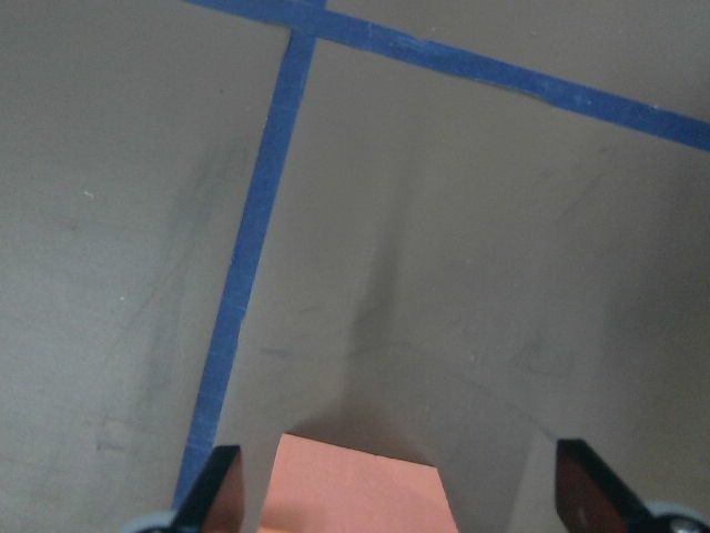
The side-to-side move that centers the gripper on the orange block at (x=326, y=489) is 2.2 centimeters left.
